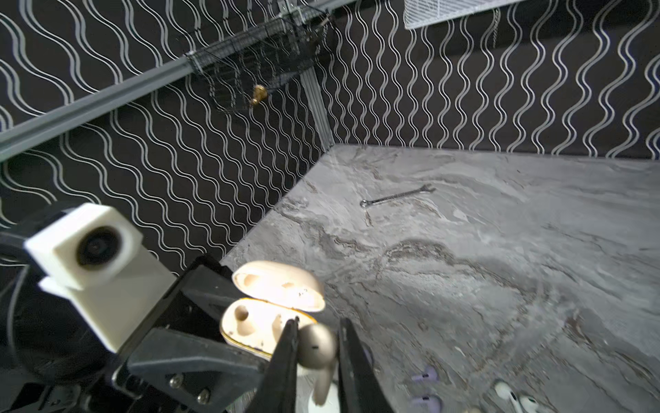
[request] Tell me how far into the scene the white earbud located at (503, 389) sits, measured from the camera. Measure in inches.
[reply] 10.5
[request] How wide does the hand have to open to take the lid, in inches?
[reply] 0.8
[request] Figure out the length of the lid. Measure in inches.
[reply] 2.0
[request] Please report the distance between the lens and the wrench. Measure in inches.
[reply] 22.9
